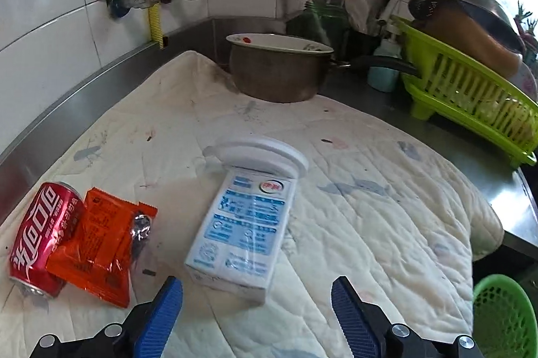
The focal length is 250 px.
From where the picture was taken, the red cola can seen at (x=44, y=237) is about 6.6 inches away.
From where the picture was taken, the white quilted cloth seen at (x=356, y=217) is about 9.9 inches away.
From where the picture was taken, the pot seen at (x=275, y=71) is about 13.3 inches away.
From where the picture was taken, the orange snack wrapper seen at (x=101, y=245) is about 7.3 inches away.
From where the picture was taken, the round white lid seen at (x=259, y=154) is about 8.0 inches away.
